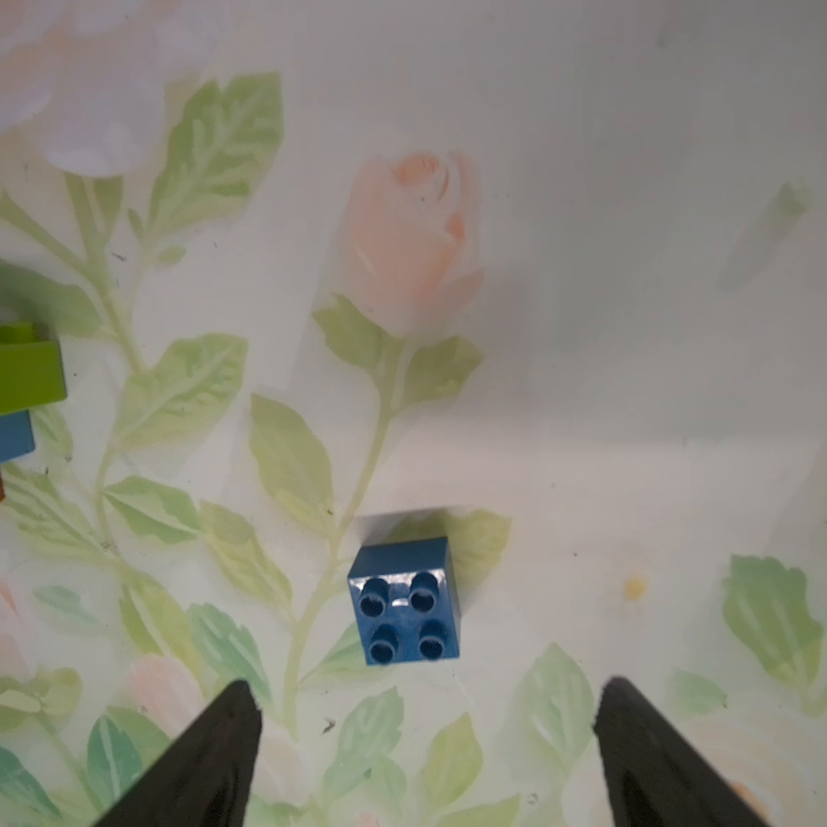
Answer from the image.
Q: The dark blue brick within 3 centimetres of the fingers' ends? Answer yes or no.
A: no
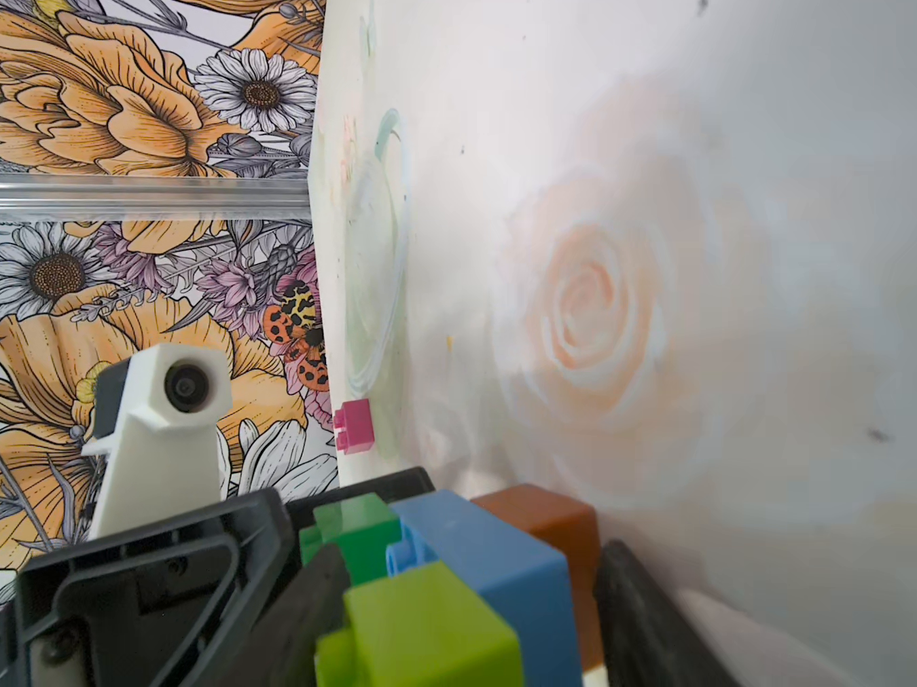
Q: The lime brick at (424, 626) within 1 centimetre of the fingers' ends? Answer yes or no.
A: no
